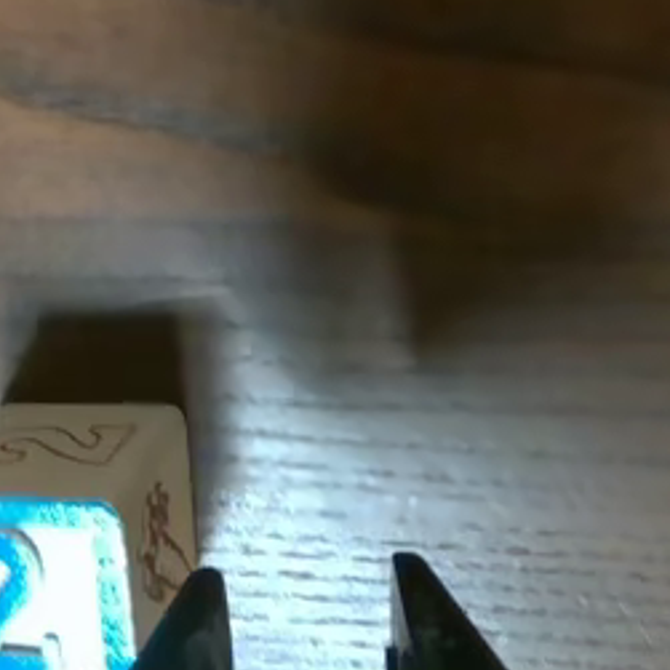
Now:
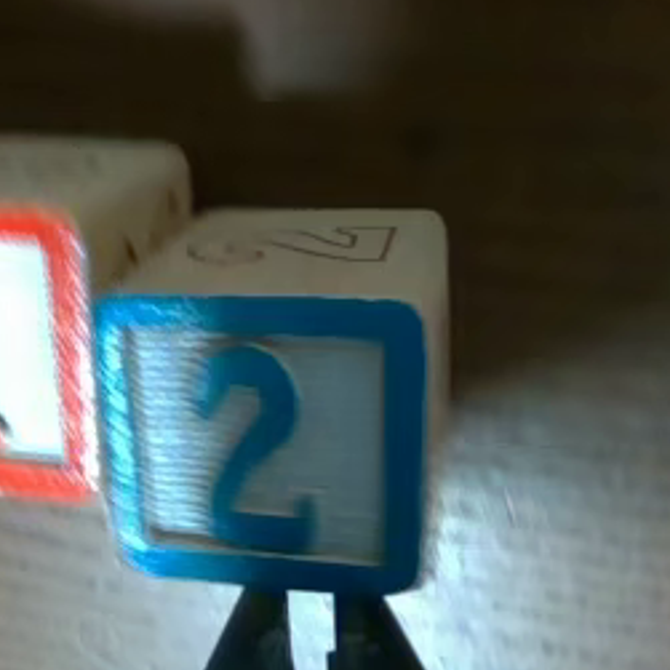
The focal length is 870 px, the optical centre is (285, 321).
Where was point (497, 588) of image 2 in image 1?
out of view
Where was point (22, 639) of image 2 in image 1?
out of view
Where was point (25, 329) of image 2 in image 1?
out of view
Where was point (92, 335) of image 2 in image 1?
out of view
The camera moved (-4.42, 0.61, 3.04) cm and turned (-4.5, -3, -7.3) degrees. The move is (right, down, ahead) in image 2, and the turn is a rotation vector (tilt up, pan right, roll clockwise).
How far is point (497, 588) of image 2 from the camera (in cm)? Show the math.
Same point in image 1: out of view, so can't triangulate
Depth ≈ 11.3 cm
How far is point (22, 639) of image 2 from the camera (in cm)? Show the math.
Same point in image 1: out of view, so can't triangulate
Depth ≈ 13.4 cm
